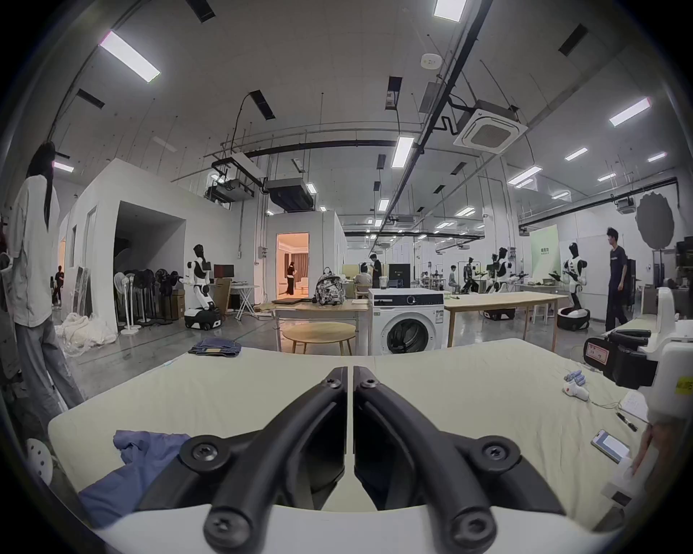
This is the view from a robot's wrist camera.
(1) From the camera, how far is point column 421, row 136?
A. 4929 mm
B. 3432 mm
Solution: B. 3432 mm
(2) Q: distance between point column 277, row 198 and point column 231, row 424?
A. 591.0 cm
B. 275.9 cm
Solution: A. 591.0 cm
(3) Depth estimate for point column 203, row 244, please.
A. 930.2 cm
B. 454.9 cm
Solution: B. 454.9 cm
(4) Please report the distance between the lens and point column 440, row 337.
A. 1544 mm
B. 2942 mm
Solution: A. 1544 mm
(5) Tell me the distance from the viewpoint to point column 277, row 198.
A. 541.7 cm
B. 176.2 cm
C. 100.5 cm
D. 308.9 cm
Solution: A. 541.7 cm
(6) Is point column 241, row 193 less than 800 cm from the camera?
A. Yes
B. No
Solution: A. Yes
